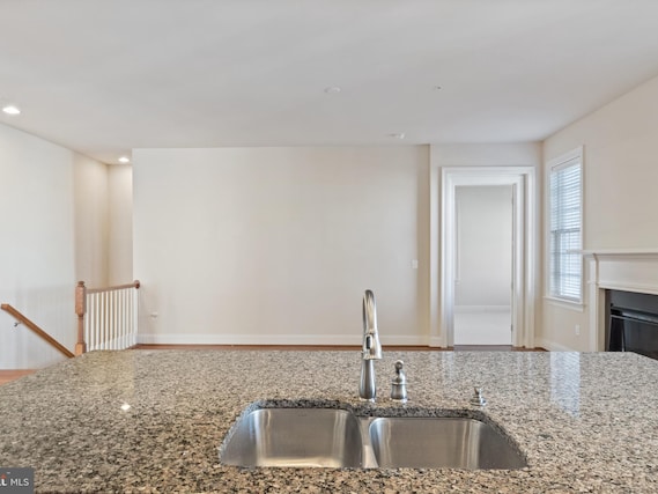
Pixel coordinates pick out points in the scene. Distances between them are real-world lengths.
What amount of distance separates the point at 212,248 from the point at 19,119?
2460 mm

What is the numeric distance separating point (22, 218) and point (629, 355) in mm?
5706

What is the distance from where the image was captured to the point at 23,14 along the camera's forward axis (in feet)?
7.98

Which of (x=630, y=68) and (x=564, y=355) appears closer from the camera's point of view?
(x=564, y=355)

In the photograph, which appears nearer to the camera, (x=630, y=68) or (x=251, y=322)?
(x=630, y=68)

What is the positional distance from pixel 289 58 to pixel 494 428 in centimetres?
275

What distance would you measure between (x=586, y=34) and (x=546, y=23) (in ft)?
1.13

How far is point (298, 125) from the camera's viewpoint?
4684 mm

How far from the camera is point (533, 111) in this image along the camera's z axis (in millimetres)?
4208

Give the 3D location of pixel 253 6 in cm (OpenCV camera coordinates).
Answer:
(-41, -132, 237)

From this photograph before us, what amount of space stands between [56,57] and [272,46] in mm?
1508

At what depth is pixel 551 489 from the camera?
70 centimetres

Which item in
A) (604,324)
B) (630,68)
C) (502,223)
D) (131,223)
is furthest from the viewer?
(502,223)

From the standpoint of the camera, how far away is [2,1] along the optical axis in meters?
2.31

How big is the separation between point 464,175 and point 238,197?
2.91 m

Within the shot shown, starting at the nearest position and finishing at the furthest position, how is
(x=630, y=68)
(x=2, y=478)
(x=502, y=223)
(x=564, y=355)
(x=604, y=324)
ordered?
1. (x=2, y=478)
2. (x=564, y=355)
3. (x=630, y=68)
4. (x=604, y=324)
5. (x=502, y=223)

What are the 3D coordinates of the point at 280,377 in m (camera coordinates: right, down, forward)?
(-0.15, 0.40, 1.33)

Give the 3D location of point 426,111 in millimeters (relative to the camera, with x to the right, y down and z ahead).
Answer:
(937, -1307, 4207)

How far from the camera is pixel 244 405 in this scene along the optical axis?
1088 mm

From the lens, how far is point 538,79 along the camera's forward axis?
3.42m

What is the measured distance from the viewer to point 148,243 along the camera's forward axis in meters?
5.72

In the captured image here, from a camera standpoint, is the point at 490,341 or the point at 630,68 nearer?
the point at 630,68

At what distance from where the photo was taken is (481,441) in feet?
3.43
